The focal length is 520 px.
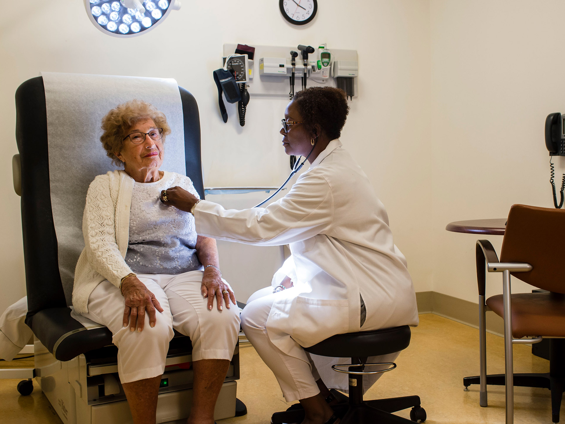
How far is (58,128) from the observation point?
201 cm

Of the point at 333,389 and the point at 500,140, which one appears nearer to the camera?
the point at 333,389

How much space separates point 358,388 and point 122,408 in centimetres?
74

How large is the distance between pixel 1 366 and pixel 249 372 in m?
1.23

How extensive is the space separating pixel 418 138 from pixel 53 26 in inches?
89.4

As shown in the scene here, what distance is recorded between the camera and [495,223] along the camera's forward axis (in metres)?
1.96

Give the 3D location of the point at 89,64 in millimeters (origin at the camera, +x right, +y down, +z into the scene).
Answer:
(-1042, -802, 2935)

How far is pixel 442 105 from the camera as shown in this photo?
3.37m

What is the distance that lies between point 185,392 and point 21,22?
2196 millimetres

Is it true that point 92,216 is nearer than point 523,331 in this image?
No

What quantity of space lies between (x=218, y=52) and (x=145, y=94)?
1067 millimetres

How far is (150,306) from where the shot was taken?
159cm

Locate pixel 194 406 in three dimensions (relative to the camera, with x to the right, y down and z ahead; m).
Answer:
(-0.27, 0.61, 1.65)

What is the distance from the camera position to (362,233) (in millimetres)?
1610

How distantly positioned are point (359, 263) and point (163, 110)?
1.09m

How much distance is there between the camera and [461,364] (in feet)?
8.08

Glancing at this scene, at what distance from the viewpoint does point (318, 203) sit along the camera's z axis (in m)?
1.57

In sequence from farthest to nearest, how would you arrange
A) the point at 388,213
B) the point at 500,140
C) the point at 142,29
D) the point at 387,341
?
the point at 388,213, the point at 500,140, the point at 142,29, the point at 387,341

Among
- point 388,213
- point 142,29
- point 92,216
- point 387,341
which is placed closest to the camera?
point 387,341

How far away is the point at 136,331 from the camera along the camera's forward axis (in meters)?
1.56

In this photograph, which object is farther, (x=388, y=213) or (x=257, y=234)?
(x=388, y=213)

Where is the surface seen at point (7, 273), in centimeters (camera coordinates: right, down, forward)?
(-145, 33, 290)

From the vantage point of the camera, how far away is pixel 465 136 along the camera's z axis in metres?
3.16
